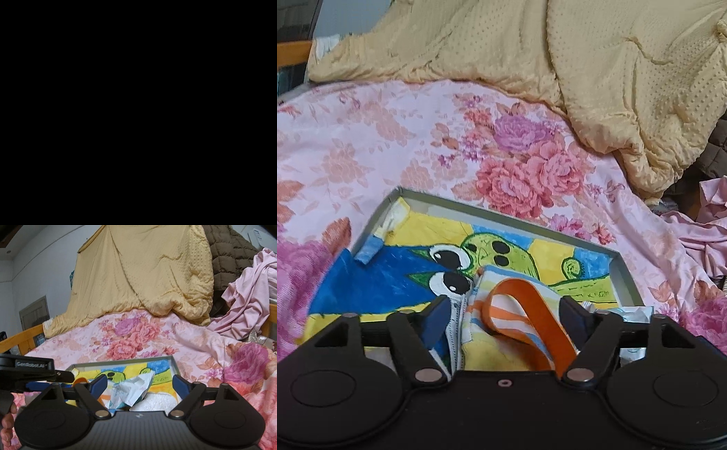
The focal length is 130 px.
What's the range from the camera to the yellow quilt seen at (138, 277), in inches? 30.4 inches.
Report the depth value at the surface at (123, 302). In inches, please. 27.5 inches.
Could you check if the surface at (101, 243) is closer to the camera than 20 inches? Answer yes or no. No.
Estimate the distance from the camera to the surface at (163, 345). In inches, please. 18.2 inches.
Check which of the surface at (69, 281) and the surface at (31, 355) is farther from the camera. The surface at (69, 281).
